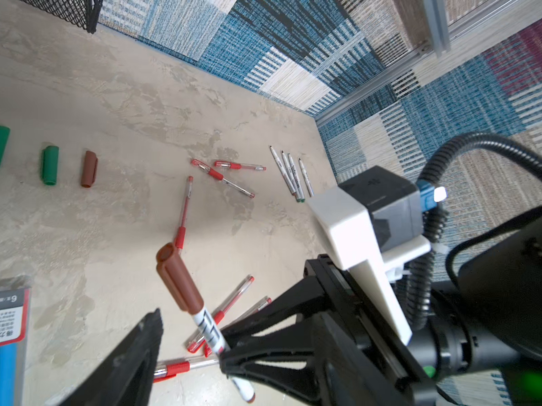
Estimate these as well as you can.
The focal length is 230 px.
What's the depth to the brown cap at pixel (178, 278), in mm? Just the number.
111

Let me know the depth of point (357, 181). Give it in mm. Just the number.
131

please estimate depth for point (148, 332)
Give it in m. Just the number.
0.078

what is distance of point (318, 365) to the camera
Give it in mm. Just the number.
94

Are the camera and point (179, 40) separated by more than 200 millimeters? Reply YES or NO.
YES

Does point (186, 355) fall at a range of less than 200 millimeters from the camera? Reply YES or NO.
NO

